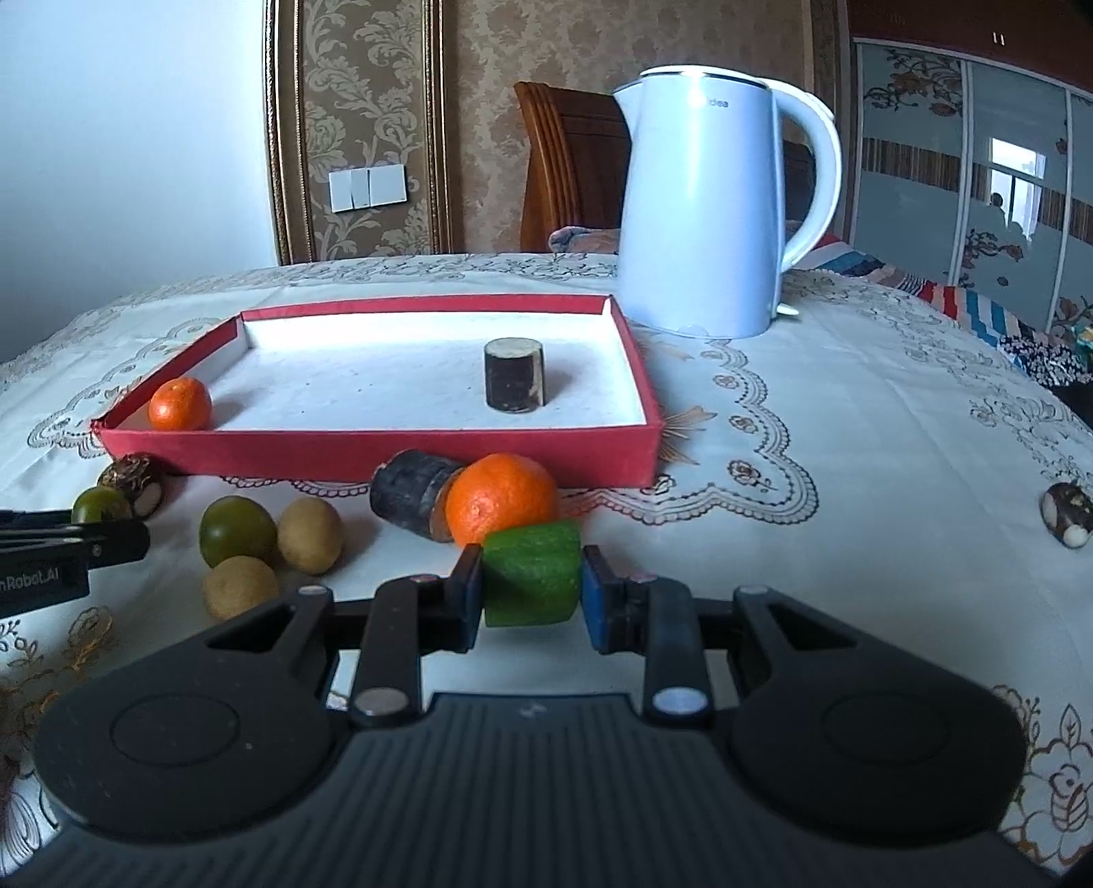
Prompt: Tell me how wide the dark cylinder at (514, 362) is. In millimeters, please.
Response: 33

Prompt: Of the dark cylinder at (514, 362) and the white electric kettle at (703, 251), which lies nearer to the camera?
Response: dark cylinder

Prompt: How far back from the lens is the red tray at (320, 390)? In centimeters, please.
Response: 33.1

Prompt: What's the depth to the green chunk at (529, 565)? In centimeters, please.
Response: 13.2

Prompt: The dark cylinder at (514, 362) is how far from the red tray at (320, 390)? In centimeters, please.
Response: 14.6

